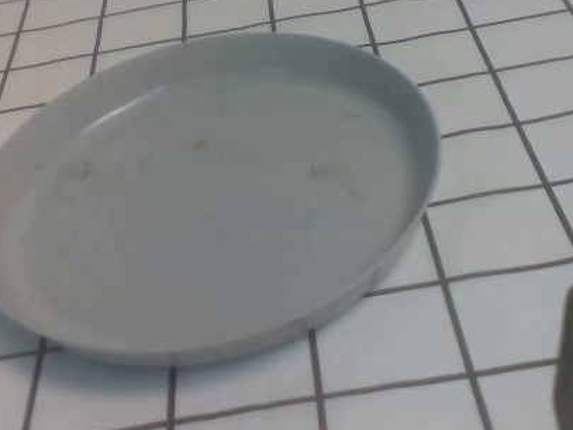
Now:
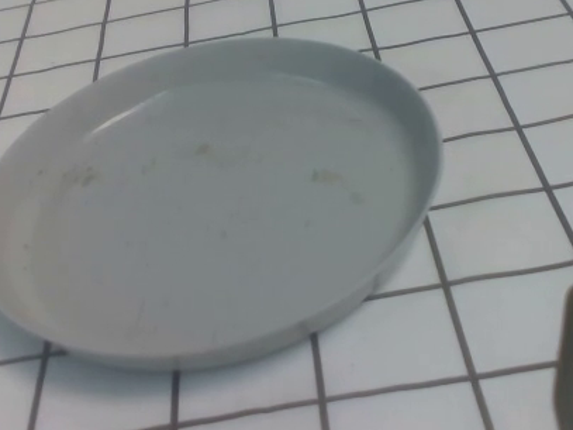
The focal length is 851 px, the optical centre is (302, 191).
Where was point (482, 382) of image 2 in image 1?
[480, 380]
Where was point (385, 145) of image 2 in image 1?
[383, 141]
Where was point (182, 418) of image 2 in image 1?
[178, 414]
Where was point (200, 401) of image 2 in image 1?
[197, 397]
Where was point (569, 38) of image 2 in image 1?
[568, 34]
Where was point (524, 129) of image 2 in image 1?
[523, 125]
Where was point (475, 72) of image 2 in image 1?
[474, 68]
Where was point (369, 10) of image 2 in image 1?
[368, 5]
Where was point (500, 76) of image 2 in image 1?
[499, 72]
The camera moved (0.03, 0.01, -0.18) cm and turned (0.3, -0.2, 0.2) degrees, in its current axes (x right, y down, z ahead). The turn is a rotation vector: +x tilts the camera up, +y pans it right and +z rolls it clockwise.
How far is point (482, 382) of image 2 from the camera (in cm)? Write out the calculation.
Match in image 1: (480, 380)
Lens distortion: small
With the camera's turn undone = (480, 380) rotated by (-0.3, 0.2, -0.2) degrees = (484, 384)
Shift in x = 484 - 482 = 2 px, too small to triangulate
Depth ≈ 27.9 cm
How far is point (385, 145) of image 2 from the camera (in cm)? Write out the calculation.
Match in image 1: (383, 141)
Lens distortion: small
With the camera's turn undone = (383, 141) rotated by (-0.3, 0.2, -0.2) degrees = (386, 145)
Shift in x = 386 - 385 = 1 px, too small to triangulate
Depth ≈ 37.7 cm
